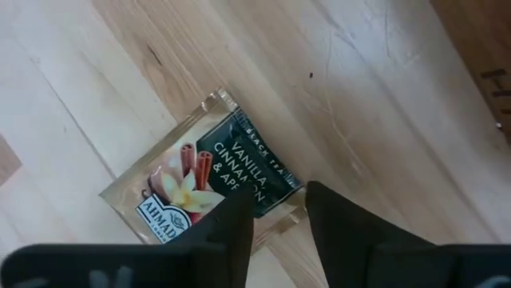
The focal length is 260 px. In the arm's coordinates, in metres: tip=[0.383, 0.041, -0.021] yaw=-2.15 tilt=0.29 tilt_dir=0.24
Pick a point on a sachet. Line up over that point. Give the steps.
Sachet: pixel (275, 192)
Going straight down, the gripper lands at: (281, 190)
Error right in the picture ≈ -0.002 m
Error up in the picture ≈ 0.003 m
Picture right, in the arm's axes = (cos(yaw), sin(yaw)) = (cos(-2.15), sin(-2.15)) = (-0.547, -0.837)
Picture up, in the arm's axes = (-sin(yaw), cos(yaw)) = (0.837, -0.547)
Move = error right * picture right + error up * picture up = -0.002 * (-0.547, -0.837) + 0.003 * (0.837, -0.547) = (0.004, 0.000) m
New position = tip + move = (0.383, 0.041) + (0.004, 0.000) = (0.387, 0.041) m
Distance to move = sqrt(0.004^2 + 0.000^2) = 0.004 m
Lined up before moving (within 0.02 m)? 0.004 < 0.02, so yes
